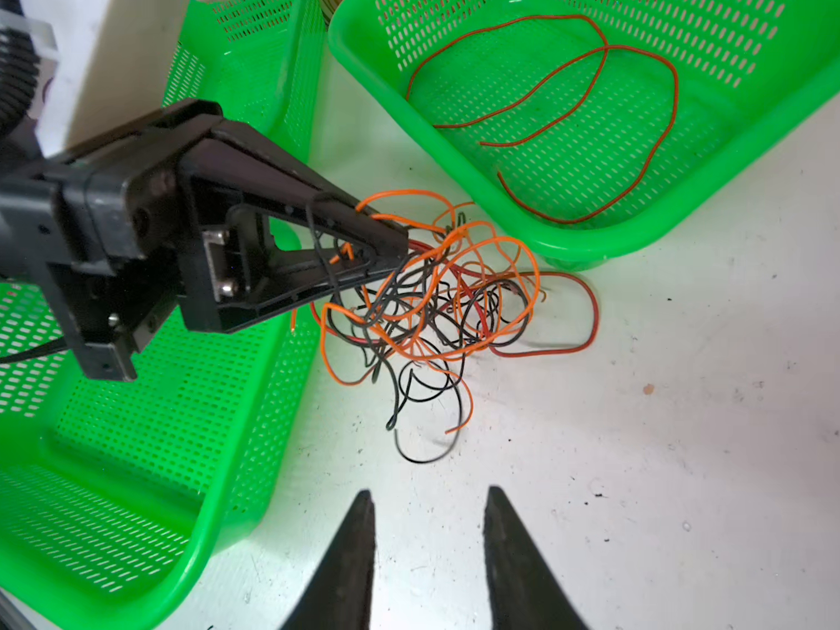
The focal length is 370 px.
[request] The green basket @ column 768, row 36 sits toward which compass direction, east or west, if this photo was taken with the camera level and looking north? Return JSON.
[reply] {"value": "east"}
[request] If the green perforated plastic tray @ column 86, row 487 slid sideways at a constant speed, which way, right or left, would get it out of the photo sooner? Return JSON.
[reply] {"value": "left"}
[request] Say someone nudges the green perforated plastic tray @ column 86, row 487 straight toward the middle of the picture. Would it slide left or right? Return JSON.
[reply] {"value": "right"}
